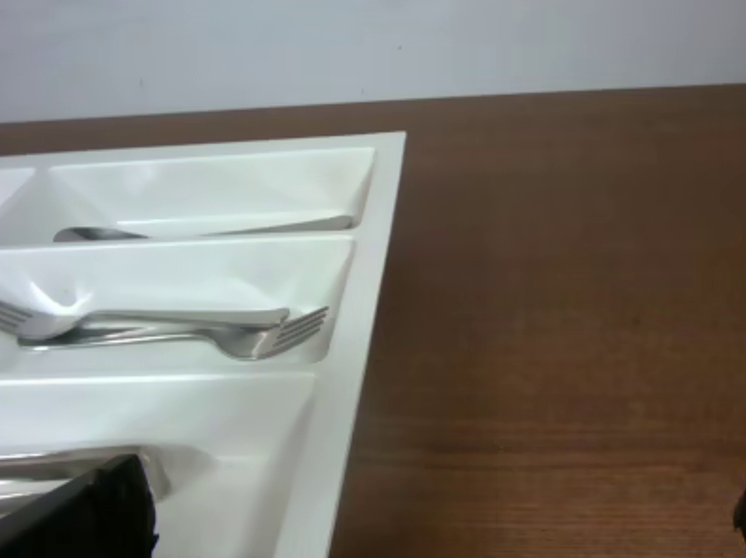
<question>Figure out whether the fork at (x=31, y=324) lies left or right of the hand.</question>
<answer>Left</answer>
<question>remaining end effector advance to the fork at (x=31, y=324)?</question>
<answer>~0.248 meters</answer>
